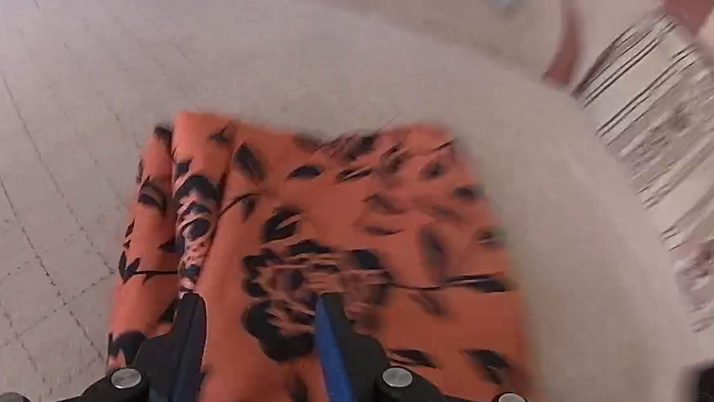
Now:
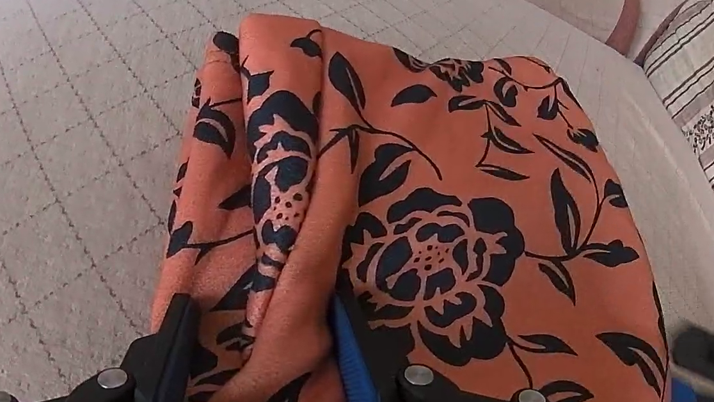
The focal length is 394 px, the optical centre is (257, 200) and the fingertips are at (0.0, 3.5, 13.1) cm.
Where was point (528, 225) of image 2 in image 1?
[397, 267]
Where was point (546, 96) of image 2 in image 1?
[429, 161]
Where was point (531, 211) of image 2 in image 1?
[400, 257]
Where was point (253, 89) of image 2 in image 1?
[178, 172]
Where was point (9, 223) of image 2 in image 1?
[2, 273]
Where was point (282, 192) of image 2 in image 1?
[191, 242]
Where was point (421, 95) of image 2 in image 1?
[313, 172]
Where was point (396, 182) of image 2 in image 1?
[283, 235]
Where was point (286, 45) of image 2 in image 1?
[204, 140]
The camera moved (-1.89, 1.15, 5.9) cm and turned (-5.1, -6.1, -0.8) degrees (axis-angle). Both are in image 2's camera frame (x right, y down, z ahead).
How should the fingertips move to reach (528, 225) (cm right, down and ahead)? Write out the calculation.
In image 1: (397, 267)
Lens distortion: too large to triangulate
Estimated depth ≈ 13.6 cm
Right of the camera ≈ 11.3 cm
Down from the camera ≈ 1.0 cm
From the fingertips = (right, down, depth) - fingertips = (11.3, 1.0, 13.6) - (0.0, 3.5, 13.1) = (11.3, -2.5, 0.5) cm
Is that point where the fingertips would close? no
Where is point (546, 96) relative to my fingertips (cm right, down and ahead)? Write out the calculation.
In image 1: (429, 161)
Lens distortion: too large to triangulate
Estimated depth ≈ 18.2 cm
Right of the camera ≈ 17.2 cm
Down from the camera ≈ -6.2 cm
From the fingertips = (right, down, depth) - fingertips = (17.2, -6.2, 18.2) - (0.0, 3.5, 13.1) = (17.2, -9.7, 5.1) cm
Is that point where the fingertips would close? no
